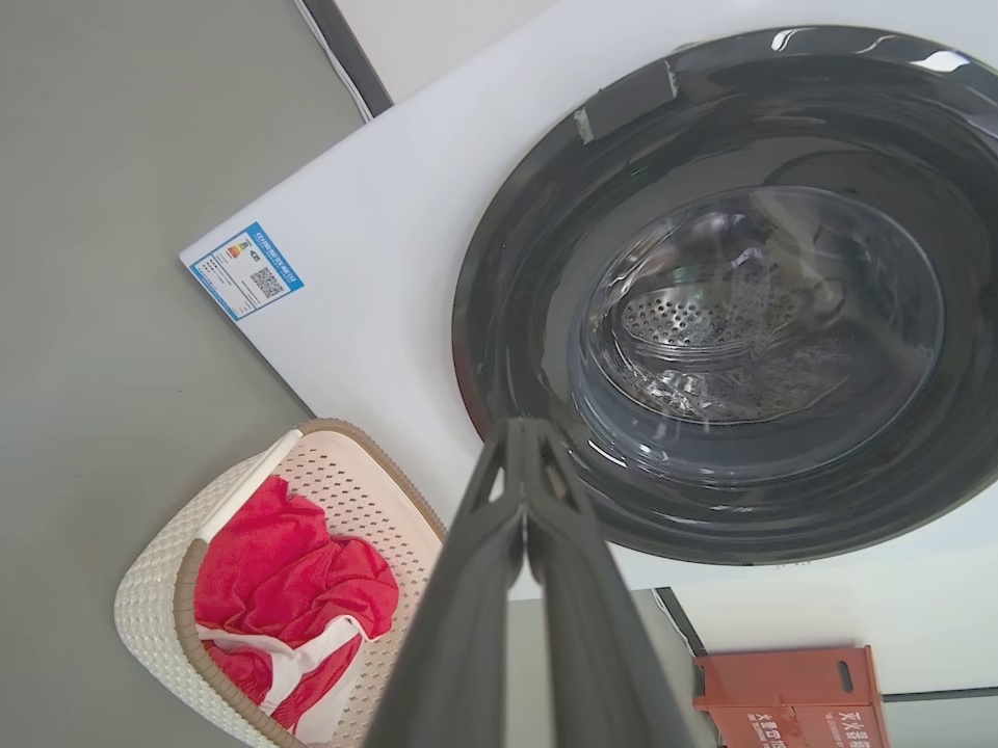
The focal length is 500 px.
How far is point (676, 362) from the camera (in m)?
0.492
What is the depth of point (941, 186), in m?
0.303
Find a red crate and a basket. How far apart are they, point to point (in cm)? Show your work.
Red crate: pixel (786, 690), depth ≈ 125.1 cm
Basket: pixel (168, 582), depth ≈ 32.7 cm
Offset across the image ≈ 115.2 cm
Depth offset = 125.1 - 32.7 = 92.4 cm
Total distance = √(offset across the image² + depth offset²) = √(115.2² + 92.4²) = 147.7 cm
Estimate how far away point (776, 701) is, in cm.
124.2
